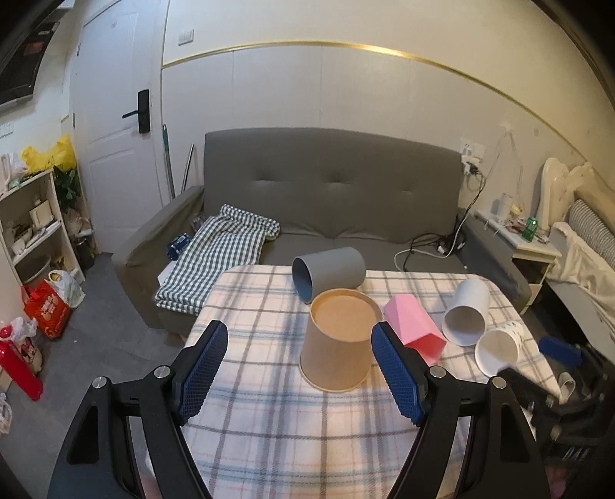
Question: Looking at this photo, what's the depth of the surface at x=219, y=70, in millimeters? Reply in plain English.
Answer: Looking through the camera, the surface at x=219, y=70 is about 763 mm away.

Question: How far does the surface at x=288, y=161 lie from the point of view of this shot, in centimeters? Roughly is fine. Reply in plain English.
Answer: Measured from the camera, the surface at x=288, y=161 is 89 cm away.

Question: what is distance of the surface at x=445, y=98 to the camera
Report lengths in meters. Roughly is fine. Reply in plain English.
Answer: Relative to the camera, the surface at x=445, y=98 sits at a depth of 0.73 m.

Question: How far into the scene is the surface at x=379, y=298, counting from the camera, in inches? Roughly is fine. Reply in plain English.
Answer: The camera sees the surface at x=379, y=298 at a depth of 15 in.

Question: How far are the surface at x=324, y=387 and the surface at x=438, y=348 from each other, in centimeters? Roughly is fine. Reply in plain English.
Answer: The estimated distance from the surface at x=438, y=348 to the surface at x=324, y=387 is 14 cm.

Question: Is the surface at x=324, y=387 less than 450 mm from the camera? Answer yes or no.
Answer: yes

